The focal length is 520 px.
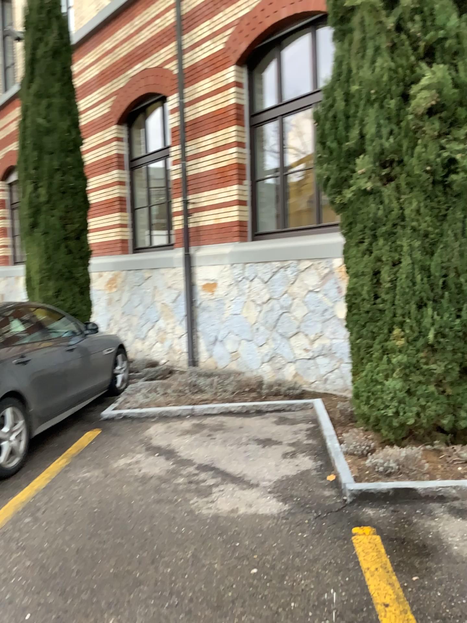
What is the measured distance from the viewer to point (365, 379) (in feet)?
11.9

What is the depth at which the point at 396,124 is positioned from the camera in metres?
3.27

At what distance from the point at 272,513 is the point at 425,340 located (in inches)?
57.6

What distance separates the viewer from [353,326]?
3771 millimetres

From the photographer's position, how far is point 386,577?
7.45 ft

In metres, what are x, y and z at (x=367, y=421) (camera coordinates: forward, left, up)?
(3.73, -0.98, -0.84)

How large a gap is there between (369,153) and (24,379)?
333 cm

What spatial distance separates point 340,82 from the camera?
3598 mm

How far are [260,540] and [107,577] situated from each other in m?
0.83

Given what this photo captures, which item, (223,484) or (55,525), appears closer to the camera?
(55,525)

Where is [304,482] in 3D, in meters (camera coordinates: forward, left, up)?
(3.57, -0.50, -1.23)

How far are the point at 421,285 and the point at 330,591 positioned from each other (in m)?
1.90

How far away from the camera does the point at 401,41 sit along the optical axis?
10.6 ft

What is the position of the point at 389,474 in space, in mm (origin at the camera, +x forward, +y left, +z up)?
(3377, -1027, -1113)

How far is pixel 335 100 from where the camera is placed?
11.8 ft

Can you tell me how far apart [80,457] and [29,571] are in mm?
1787

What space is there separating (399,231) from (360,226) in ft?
0.91

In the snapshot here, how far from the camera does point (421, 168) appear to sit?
125 inches

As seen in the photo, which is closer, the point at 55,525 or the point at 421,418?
the point at 55,525

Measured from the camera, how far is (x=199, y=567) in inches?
103
